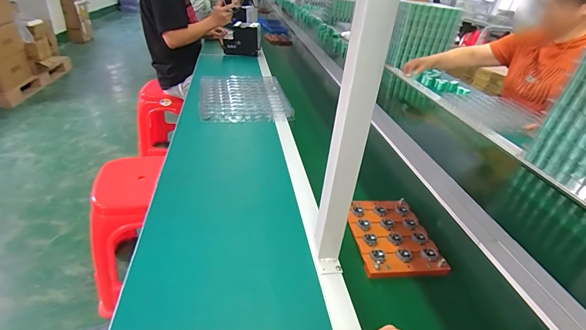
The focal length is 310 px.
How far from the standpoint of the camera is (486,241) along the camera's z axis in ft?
2.07

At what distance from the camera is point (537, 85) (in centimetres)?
128.5

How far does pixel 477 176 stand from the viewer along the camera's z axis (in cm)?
164.2

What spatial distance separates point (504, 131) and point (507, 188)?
0.975ft

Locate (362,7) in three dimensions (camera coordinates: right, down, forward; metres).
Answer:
(0.077, -0.175, 0.349)

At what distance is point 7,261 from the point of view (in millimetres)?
1262

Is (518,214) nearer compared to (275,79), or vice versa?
(518,214)

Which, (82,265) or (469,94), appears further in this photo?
(469,94)

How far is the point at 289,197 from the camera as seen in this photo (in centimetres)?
73.6

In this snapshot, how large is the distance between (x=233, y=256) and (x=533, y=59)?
1460 millimetres

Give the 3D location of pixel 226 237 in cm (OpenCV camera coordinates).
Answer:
(-13.8, 15.0, 65.5)

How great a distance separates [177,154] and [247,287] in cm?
39.2

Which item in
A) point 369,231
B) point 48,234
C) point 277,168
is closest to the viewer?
point 369,231

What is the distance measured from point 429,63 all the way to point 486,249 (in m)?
1.08

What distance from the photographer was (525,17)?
1307 mm

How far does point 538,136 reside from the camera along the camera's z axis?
3.034ft

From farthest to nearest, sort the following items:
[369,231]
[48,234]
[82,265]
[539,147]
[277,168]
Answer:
[48,234] > [82,265] > [539,147] > [277,168] > [369,231]

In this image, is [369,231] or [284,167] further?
[284,167]

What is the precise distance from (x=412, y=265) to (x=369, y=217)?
0.433 feet

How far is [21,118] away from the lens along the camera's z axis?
210.5cm

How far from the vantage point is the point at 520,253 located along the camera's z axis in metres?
0.64

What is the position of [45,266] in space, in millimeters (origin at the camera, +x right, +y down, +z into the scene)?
(-1009, 413, 1280)

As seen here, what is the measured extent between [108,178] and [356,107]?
38.86 inches
